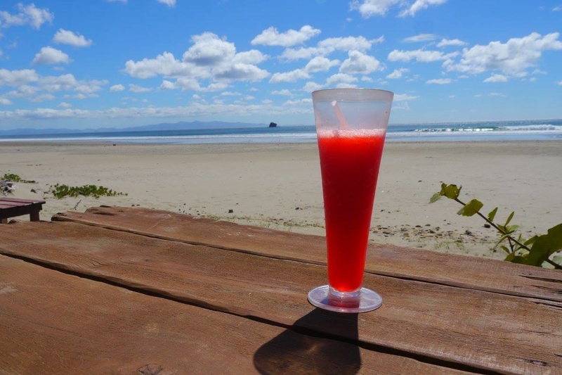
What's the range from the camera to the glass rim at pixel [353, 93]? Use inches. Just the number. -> 24.5
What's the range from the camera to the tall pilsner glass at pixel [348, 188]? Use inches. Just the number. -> 25.4
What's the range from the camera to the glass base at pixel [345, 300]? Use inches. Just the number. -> 25.8
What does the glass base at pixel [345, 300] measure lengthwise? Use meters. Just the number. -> 0.072
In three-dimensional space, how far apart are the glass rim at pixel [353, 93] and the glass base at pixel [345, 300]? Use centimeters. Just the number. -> 20.0
